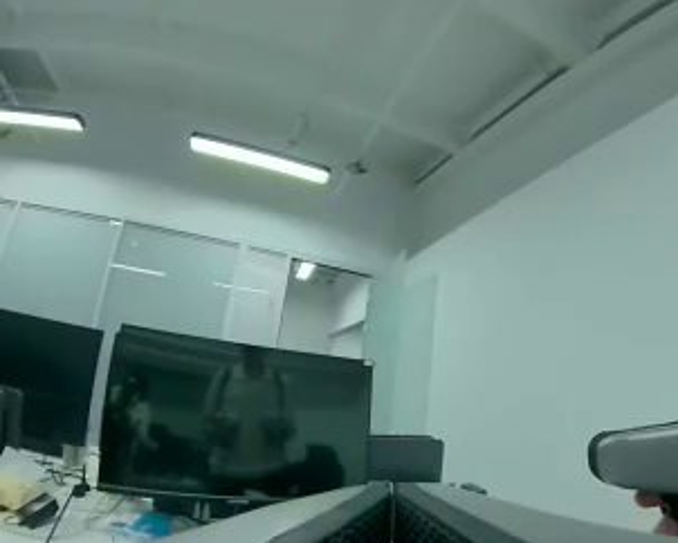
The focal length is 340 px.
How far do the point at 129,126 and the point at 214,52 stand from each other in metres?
1.308

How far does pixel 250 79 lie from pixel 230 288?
1858 mm

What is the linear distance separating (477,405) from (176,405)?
1867mm

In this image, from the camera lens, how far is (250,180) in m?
3.496

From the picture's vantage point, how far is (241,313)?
3180mm

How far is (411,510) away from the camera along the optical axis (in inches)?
3.39

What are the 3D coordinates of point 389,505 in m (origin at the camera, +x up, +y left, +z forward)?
(-0.075, -0.015, 0.092)

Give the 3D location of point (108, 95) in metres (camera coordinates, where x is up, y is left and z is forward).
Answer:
(1.859, 2.383, 3.080)

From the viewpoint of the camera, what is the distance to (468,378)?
83.05 inches

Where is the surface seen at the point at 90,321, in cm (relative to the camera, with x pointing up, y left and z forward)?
(-39.4, 225.6, 274.2)

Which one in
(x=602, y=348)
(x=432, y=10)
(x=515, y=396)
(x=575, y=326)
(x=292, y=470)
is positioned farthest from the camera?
(x=432, y=10)

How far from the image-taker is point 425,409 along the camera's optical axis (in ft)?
8.180

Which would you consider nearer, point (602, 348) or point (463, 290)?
point (602, 348)

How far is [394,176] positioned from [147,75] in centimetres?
280.1

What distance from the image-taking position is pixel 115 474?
0.575 metres

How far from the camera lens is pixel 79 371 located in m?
0.922

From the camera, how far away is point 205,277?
3165 mm

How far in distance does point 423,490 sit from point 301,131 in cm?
353.5

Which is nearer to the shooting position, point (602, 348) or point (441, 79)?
point (602, 348)

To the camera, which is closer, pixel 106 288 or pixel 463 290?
pixel 463 290

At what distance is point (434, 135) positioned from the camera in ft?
10.111

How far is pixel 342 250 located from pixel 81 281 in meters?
2.551

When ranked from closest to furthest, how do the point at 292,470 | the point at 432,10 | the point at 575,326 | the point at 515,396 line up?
the point at 292,470, the point at 575,326, the point at 515,396, the point at 432,10
